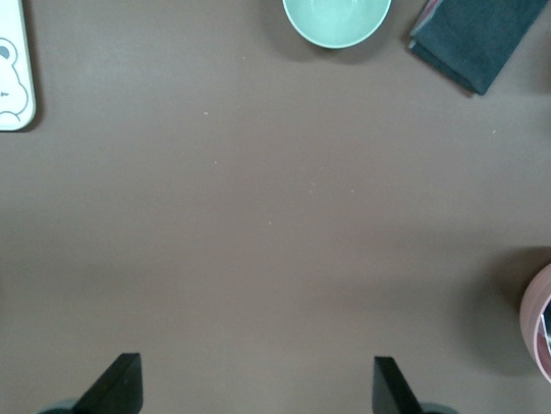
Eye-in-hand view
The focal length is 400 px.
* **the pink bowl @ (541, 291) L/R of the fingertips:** right
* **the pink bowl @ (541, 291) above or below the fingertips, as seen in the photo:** above
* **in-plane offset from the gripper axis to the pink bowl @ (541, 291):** right: 12.6 in; down: 2.3 in
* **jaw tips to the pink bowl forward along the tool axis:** 11.8 in
